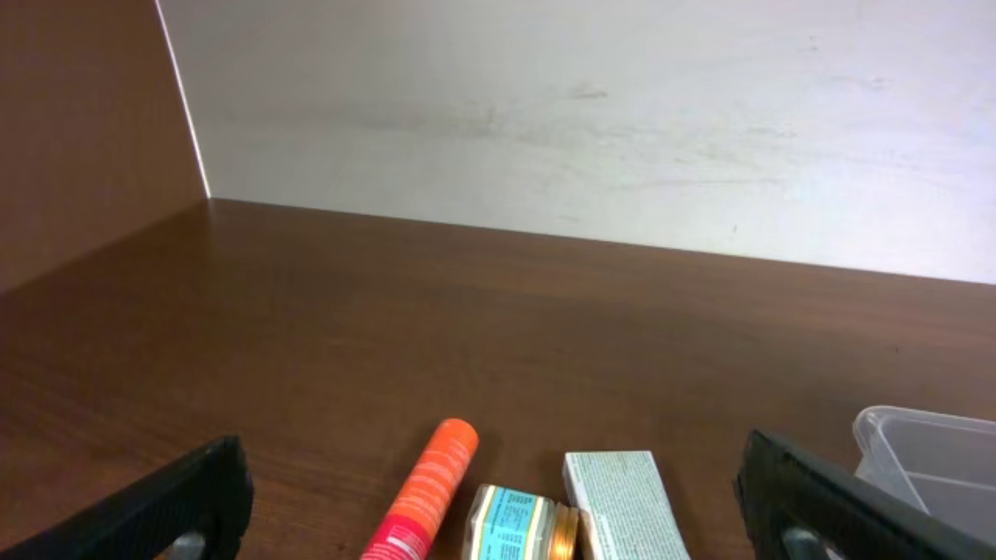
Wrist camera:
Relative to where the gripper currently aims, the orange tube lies 1.7 inches left and 5.6 inches down.
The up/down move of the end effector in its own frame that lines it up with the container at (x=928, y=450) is 5.2 inches down.
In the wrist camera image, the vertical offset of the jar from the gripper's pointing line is 5.4 inches down.
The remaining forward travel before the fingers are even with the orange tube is 3.8 inches.
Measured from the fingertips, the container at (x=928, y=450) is 11.9 inches away.
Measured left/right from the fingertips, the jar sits 0.4 inches right.
